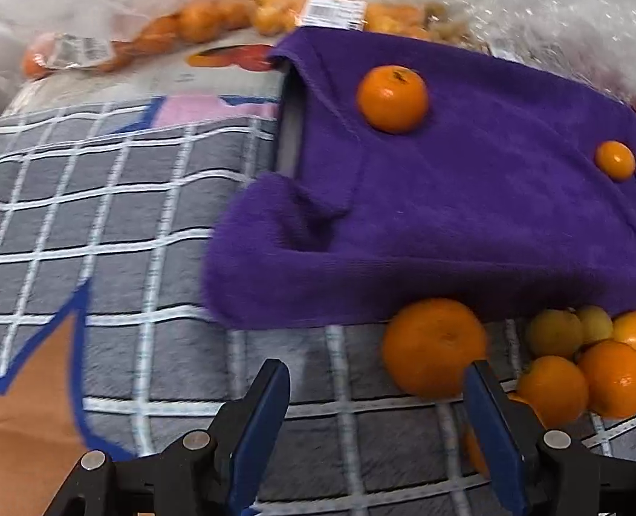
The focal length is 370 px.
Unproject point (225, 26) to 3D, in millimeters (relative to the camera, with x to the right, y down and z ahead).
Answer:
(-96, -217, 295)

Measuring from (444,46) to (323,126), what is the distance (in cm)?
12.9

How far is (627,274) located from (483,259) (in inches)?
3.08

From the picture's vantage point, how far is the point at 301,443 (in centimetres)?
12.6

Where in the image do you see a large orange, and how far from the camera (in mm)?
[432, 347], 124 mm

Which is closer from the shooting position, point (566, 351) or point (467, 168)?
point (566, 351)

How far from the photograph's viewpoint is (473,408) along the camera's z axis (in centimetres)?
9.3

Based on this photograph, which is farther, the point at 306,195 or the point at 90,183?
the point at 90,183

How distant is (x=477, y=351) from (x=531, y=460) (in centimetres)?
6.7

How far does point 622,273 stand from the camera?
0.137m

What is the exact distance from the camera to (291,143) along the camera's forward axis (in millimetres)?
194

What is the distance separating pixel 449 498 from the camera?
0.116 meters

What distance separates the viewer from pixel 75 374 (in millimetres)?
130

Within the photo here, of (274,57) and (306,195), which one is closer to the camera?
(306,195)

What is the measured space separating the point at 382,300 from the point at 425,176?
94 mm

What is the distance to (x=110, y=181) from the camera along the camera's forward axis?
18.9 cm

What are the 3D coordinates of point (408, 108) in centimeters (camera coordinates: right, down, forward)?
(5.0, -8.7, 19.9)

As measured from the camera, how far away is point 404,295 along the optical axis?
0.139m
